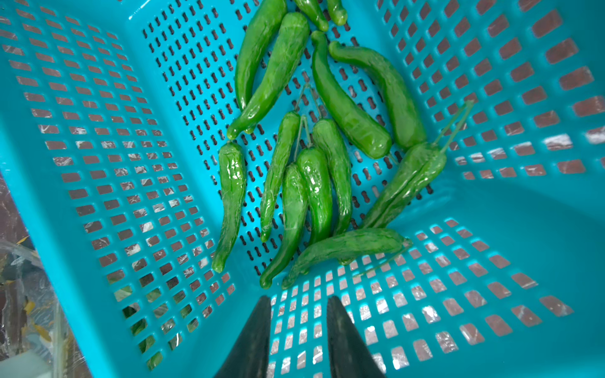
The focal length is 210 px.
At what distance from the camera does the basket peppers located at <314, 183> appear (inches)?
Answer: Its depth is about 6.0 inches.
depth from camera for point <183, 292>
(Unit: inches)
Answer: It's roughly 6.1 inches from the lens.
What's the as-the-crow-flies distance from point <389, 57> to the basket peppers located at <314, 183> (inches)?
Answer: My estimate is 4.2 inches.
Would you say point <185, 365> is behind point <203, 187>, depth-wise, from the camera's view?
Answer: Nope.
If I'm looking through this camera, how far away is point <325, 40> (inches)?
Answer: Roughly 6.5 inches from the viewpoint.
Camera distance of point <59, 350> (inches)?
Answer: It's about 10.6 inches away.
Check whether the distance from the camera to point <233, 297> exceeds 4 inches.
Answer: Yep.
